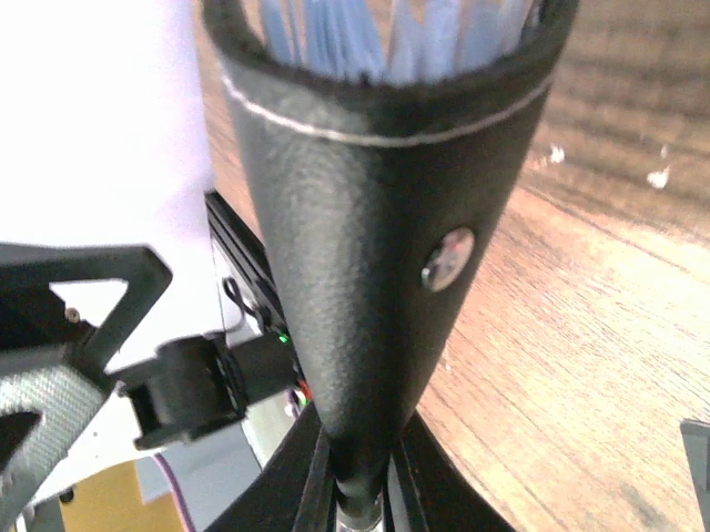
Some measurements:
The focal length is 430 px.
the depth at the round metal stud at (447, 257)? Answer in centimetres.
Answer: 5.0 centimetres
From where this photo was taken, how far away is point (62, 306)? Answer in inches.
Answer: 6.8 inches
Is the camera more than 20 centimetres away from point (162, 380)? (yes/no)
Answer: yes
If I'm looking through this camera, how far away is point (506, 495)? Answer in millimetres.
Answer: 225 millimetres
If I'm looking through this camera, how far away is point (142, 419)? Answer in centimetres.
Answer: 35.3 centimetres
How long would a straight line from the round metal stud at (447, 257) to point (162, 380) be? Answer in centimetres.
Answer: 36.4 centimetres
